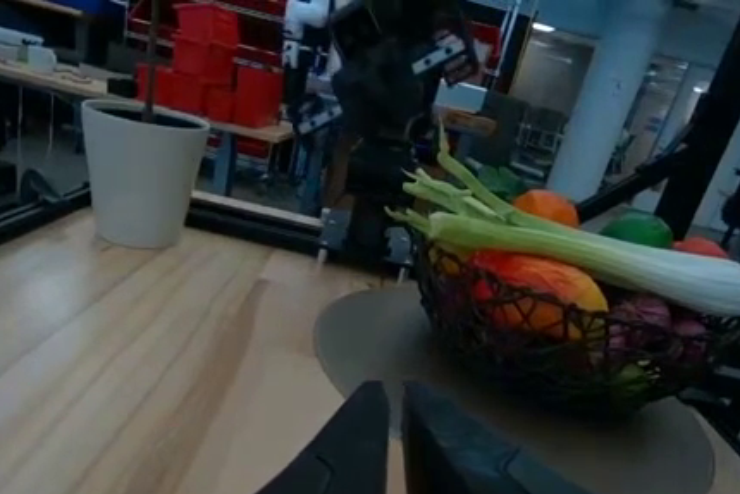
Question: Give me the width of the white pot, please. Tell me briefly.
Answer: The white pot is approximately 0.110 meters in width.

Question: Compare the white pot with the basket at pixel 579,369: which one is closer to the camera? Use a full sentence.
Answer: Between the white pot and the basket at pixel 579,369, the lens is nearest to the basket.

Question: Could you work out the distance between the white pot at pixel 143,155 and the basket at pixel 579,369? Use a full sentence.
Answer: The distance of the white pot at pixel 143,155 from the basket at pixel 579,369 is about 0.462 meters.

